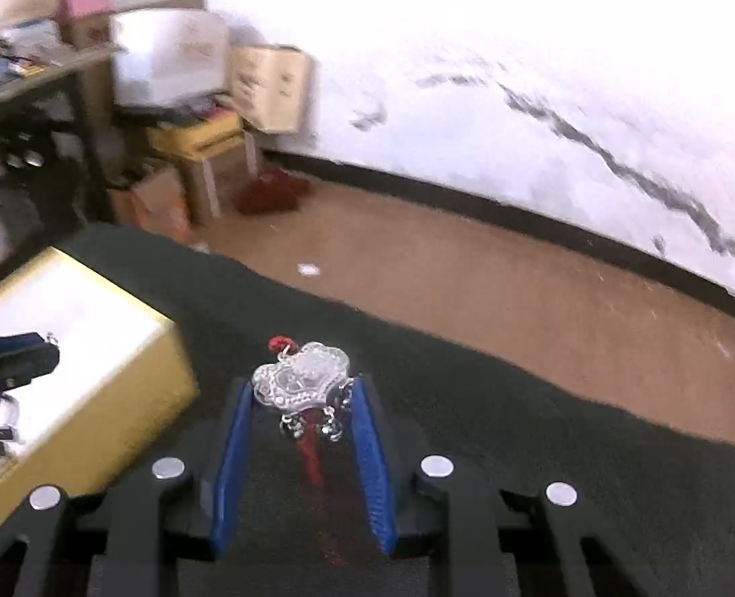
In this image, the spot at pixel [53, 136] is behind the spot at pixel [265, 286] by roughly 34.8 centimeters.
Straight-line distance, the spot at pixel [265, 286] to the spot at pixel [282, 231]: 94.5 centimeters.
The spot at pixel [196, 325] is at a depth of 48.5 centimeters.
Looking through the camera, the spot at pixel [79, 221] is about 104.2 centimeters away.
The nearer to the camera, of the spot at pixel [596, 439] and the spot at pixel [282, 231], is the spot at pixel [596, 439].
The spot at pixel [183, 592] has a depth from the camera of 25.2 centimeters.
The 3D distance between the spot at pixel [79, 221] and the spot at pixel [53, 136] comes to 28.9 centimeters.
